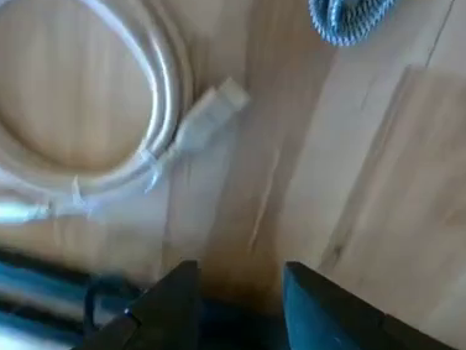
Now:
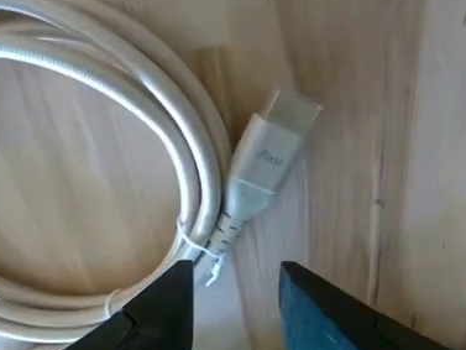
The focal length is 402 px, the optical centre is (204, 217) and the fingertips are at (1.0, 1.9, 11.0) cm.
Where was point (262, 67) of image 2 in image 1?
[228, 60]
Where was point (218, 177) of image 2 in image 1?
[176, 118]
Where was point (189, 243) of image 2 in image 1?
[145, 154]
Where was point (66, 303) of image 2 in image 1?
[48, 169]
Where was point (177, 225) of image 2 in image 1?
[141, 140]
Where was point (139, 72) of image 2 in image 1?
[151, 34]
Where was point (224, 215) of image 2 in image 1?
[173, 143]
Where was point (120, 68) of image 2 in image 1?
[141, 26]
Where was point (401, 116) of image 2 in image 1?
[301, 123]
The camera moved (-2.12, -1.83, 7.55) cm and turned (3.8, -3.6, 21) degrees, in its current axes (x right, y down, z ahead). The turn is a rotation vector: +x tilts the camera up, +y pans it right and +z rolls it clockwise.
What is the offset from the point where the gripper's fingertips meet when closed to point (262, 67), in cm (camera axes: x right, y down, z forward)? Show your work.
Same point in image 1: (228, 60)
Lens distortion: small
Without the rotation = (228, 60) rotated by (-3.8, 3.6, -21) degrees = (200, 87)
Disparity in x = 200 - 262 = -62 px
Pixels from centre = 200 - 204 = -4 px
Depth = (focal length * move right - pixels from centre * move ahead) / disparity = (402 * (-2.12) - (-4) * 7.55) / (-62) = (-852.24 - (-30.2)) / (-62) = -822.04 / (-62) = 13.3 cm
Right of the camera = (x - centre x) * depth / focal length = (262 - 204) * 13.3 / 402 = 1.9 cm
Down from the camera = (y - centre y) * depth / focal length = (67 - 217) * 13.3 / 402 = -5.0 cm
Offset = (right, down, depth) - fingertips = (1.9, -5.0, 13.3) - (1.0, 1.9, 11.0) = (0.9, -6.9, 2.3) cm
If I closed now, would that point be between the fingertips? no
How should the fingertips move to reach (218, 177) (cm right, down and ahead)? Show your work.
Same point in image 1: (176, 118)
Lens distortion: small
Without the rotation = (176, 118) rotated by (-3.8, 3.6, -21) degrees = (173, 157)
Disparity in x = 173 - 218 = -45 px
Pixels from centre = 173 - 204 = -31 px
Depth = (focal length * move right - pixels from centre * move ahead) / disparity = (402 * (-2.12) - (-31) * 7.55) / (-45) = (-852.24 - (-234.05)) / (-45) = -618.19 / (-45) = 13.7 cm
Right of the camera = (x - centre x) * depth / focal length = (218 - 204) * 13.7 / 402 = 0.5 cm
Down from the camera = (y - centre y) * depth / focal length = (177 - 217) * 13.7 / 402 = -1.4 cm
Offset = (right, down, depth) - fingertips = (0.5, -1.4, 13.7) - (1.0, 1.9, 11.0) = (-0.5, -3.3, 2.7) cm
If I closed now, would that point be between the fingertips? no
